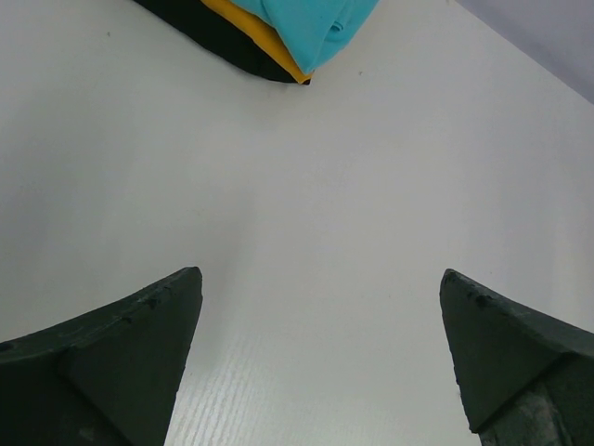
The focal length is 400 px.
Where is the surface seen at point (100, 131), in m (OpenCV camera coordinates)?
(-0.147, -0.069, 0.310)

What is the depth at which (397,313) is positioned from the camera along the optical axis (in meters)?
0.363

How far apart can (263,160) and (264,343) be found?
154 mm

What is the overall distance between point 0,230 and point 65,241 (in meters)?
0.037

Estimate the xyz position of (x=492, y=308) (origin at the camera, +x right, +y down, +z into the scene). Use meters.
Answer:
(0.051, 0.022, 0.100)

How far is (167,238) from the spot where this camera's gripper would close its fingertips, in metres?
0.189

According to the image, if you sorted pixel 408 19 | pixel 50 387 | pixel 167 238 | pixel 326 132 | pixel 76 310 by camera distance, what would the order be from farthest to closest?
pixel 408 19, pixel 326 132, pixel 167 238, pixel 76 310, pixel 50 387

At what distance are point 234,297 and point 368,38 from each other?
0.323 m

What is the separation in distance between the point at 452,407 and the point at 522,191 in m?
0.276

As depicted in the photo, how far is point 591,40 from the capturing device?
0.530 meters

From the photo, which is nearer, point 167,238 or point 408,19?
point 167,238

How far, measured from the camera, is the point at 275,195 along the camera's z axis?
1.145ft

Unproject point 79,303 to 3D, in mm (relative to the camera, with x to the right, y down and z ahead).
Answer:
(-145, 54, 274)

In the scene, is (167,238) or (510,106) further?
(510,106)

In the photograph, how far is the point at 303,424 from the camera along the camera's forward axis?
0.305 meters

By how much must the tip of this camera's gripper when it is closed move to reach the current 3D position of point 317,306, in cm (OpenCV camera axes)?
(1.0, 5.0, 18.7)

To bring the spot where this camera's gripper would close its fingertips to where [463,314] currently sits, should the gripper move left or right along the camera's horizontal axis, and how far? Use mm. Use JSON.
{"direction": "right", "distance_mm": 44}

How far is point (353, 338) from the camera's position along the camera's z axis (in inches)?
13.34

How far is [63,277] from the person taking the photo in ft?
0.902

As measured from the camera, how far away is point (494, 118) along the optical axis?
49.2 centimetres

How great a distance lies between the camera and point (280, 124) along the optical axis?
1.216 ft

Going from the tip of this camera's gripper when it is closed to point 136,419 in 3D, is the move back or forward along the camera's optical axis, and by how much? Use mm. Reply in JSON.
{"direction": "back", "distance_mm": 47}

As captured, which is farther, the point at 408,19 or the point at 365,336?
the point at 408,19

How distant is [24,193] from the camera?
0.280 meters

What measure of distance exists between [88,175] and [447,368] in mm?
347

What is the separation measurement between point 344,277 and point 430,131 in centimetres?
20.6

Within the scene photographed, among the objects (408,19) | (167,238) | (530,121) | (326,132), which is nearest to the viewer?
(167,238)
